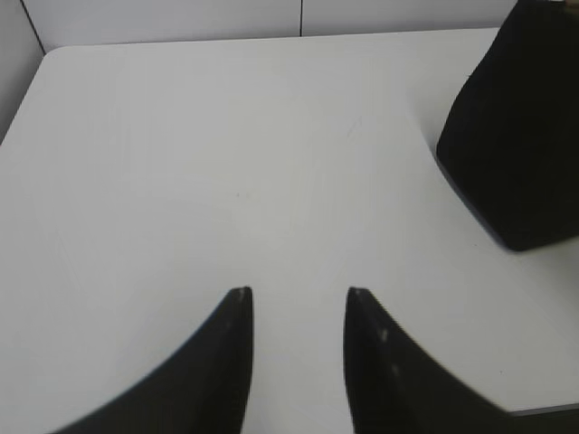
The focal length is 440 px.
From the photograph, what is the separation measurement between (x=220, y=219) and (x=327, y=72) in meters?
0.272

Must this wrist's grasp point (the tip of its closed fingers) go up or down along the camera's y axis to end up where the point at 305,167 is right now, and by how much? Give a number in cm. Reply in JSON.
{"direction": "up", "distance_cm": 6.8}

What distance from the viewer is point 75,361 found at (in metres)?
0.292

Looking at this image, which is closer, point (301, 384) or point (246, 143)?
point (301, 384)

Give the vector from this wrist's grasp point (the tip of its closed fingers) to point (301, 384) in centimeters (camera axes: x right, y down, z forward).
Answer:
(0.4, 8.3, 16.5)

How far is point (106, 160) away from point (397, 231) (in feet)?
0.923

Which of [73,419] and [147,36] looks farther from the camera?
[147,36]

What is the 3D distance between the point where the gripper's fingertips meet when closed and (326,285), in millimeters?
221

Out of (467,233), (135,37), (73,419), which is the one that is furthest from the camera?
(135,37)

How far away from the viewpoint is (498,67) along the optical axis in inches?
13.01

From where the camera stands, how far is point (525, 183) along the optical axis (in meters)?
0.334

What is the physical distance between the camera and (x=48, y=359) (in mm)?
293

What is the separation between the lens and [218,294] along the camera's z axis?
1.082ft

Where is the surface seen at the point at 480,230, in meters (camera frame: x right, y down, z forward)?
(0.161, 0.022, 0.382)

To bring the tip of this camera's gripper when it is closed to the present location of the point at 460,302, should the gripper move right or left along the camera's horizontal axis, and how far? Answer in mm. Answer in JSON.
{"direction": "right", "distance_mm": 122}

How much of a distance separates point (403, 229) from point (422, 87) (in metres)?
0.237

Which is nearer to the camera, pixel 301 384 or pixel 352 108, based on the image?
pixel 301 384

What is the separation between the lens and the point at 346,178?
42.3cm

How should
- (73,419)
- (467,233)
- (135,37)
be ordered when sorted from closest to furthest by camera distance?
(73,419)
(467,233)
(135,37)

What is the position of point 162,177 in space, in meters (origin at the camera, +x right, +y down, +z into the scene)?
(-0.121, -0.025, 0.415)

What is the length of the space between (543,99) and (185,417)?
31.5 cm

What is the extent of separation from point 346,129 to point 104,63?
317mm

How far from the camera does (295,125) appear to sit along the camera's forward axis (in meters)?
0.478

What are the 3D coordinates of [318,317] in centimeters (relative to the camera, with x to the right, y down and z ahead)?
(1.9, 8.2, 31.9)

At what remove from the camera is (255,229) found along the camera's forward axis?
14.75 inches

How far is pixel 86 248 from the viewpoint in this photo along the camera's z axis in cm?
35.6

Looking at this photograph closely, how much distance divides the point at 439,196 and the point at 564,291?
0.404ft
